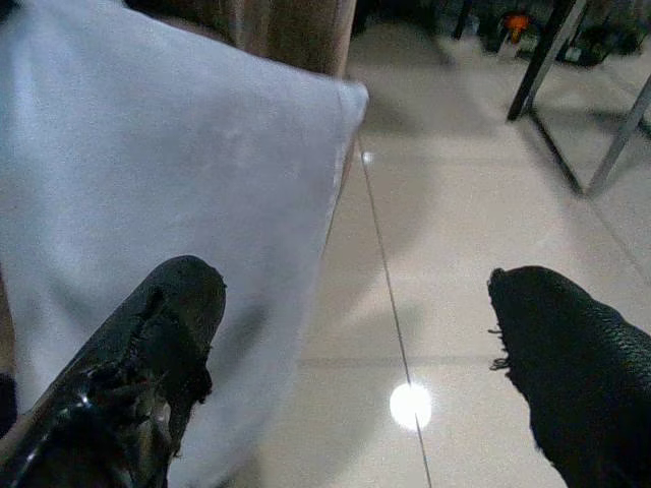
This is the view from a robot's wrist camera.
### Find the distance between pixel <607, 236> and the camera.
93.6 cm

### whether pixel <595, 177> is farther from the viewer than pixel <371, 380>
yes

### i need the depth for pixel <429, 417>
64.1 cm

